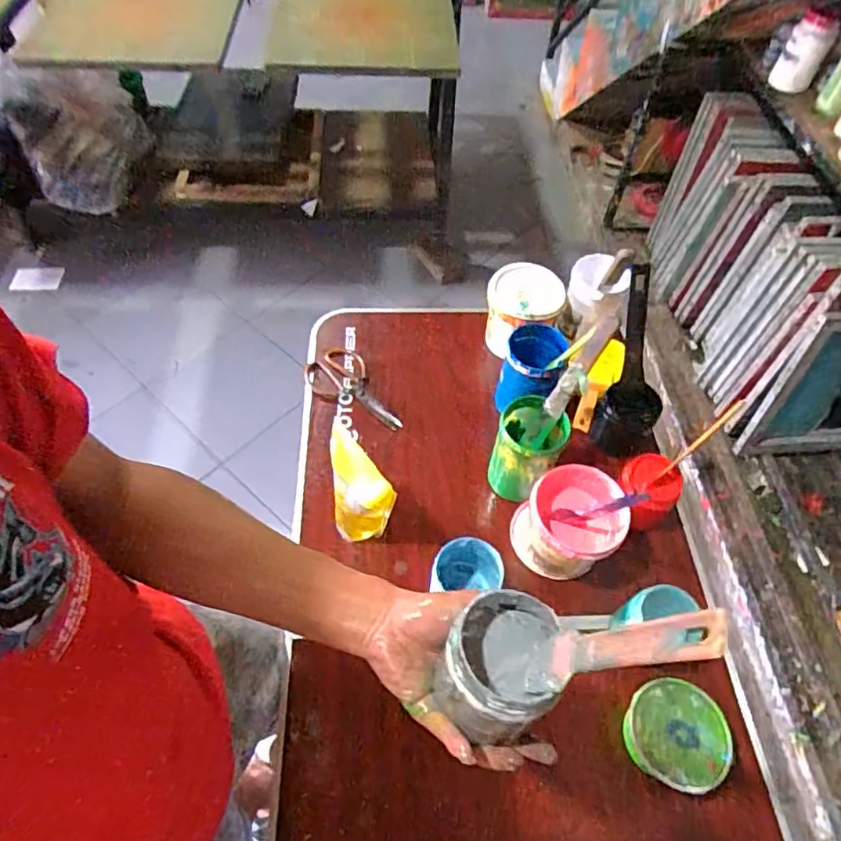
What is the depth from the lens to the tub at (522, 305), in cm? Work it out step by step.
Edges: (503, 266), (503, 358)
True span across the line of sight ≈ 16.2 cm
Span in pixels = 358 − 266 = 92 px
Focal length ≈ 570 px
Distance = focal length × true span / span in pixels = 570 × 16.2 / 92 = 100.4 cm
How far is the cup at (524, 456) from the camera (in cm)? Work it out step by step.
Edges: (543, 398), (489, 485)
True span across the line of sight ≈ 15.4 cm
Span in pixels = √((543 − 489)² + (485 − 398)²) = 102 px
Distance = focal length × true span / span in pixels = 570 × 15.4 / 102 = 86.1 cm
